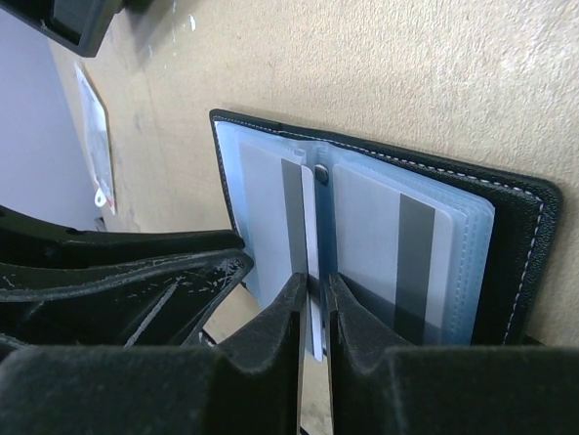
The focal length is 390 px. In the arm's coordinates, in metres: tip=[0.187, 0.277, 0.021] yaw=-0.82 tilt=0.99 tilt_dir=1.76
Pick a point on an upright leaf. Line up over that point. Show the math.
Upright leaf: at (310, 235)
Spot straight below the gripper: (315, 280)
Error right in the picture ≈ 0.002 m
Error up in the picture ≈ 0.021 m
Picture right, in the arm's axes = (cos(yaw), sin(yaw)) = (cos(-0.82), sin(-0.82)) = (0.682, -0.731)
Picture up, in the arm's axes = (-sin(yaw), cos(yaw)) = (0.731, 0.682)
Move = error right · picture right + error up · picture up = 0.002 · (0.682, -0.731) + 0.021 · (0.731, 0.682) = (0.017, 0.013) m
New position = tip + move = (0.187, 0.277) + (0.017, 0.013) = (0.204, 0.290) m
Length of the move = √(0.017² + 0.013²) = 0.021 m
Lined up already (within 0.02 m)? 0.021 ≥ 0.02, so no
